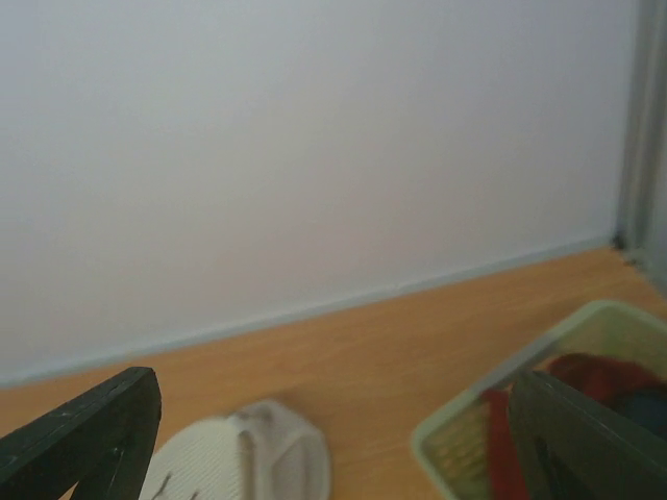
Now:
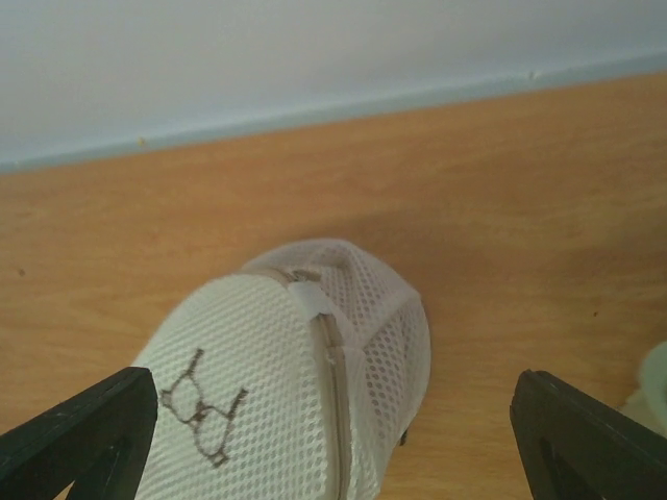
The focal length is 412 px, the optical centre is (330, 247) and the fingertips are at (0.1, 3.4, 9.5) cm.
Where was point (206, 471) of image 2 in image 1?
out of view
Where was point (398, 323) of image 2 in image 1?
[298, 450]
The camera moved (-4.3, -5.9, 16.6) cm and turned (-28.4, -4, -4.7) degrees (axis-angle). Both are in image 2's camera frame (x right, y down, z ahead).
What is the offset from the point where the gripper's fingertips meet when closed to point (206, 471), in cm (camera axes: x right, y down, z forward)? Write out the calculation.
In image 1: out of view, so can't triangulate
Depth by eye ~ 18.7 cm
Right of the camera ~ -5.7 cm
Down from the camera ~ 10.3 cm
From the fingertips = (right, down, depth) - fingertips = (-5.7, 10.3, 18.7) - (0.1, 3.4, 9.5) = (-5.8, 6.9, 9.2) cm
Between the fingers? no
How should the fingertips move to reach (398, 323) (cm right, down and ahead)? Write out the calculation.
In image 1: (298, 450)
Lens distortion: small
Corrected for the turn = (298, 450) rotated by (28.4, 4, 4.7) degrees = (322, 229)
Shift in y = 229 - 323 = -94 px
Pixels from centre = 229 - 247 = -18 px
Depth = (focal length * move down - pixels from centre * move ahead) / shift = (412 * (-5.9) - (-18) * 16.6) / (-94) = (-2430.8 - (-298.8)) / (-94) = -2132 / (-94) = 22.7 cm
Right of the camera = (x - centre x) * depth / focal length = (398 - 330) * 22.7 / 412 = 3.7 cm
Down from the camera = (y - centre y) * depth / focal length = (323 - 247) * 22.7 / 412 = 4.2 cm
From the fingertips = (right, down, depth) - fingertips = (3.7, 4.2, 22.7) - (0.1, 3.4, 9.5) = (3.6, 0.8, 13.2) cm
Between the fingers? no
